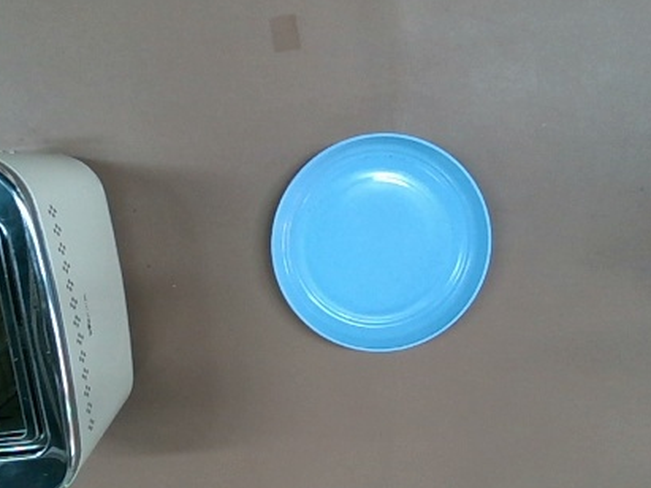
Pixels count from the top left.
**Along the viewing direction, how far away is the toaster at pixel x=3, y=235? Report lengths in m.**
0.390 m

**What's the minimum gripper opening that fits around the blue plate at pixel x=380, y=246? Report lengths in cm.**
19.9 cm

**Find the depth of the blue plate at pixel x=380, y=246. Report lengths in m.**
0.567 m

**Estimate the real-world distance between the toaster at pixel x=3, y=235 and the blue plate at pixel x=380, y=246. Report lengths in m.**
0.320 m

